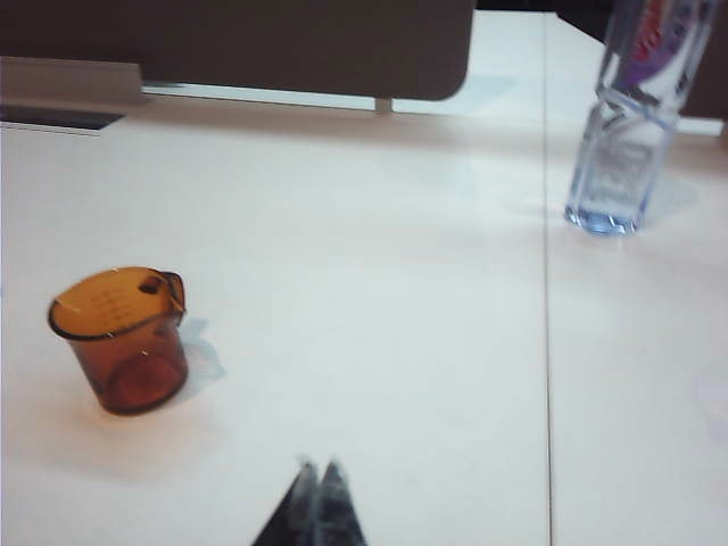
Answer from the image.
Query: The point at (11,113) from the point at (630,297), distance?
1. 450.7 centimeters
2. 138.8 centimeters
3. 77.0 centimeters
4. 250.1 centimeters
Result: 3. 77.0 centimeters
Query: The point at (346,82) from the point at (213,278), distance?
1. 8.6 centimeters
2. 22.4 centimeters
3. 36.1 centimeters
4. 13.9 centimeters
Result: 3. 36.1 centimeters
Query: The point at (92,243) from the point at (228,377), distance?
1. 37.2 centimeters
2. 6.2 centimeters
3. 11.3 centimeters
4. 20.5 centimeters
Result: 4. 20.5 centimeters
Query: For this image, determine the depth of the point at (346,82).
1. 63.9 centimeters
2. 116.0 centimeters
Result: 1. 63.9 centimeters
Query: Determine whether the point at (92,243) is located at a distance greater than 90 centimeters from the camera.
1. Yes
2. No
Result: 2. No
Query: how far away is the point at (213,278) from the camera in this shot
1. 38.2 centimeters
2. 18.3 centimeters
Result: 1. 38.2 centimeters
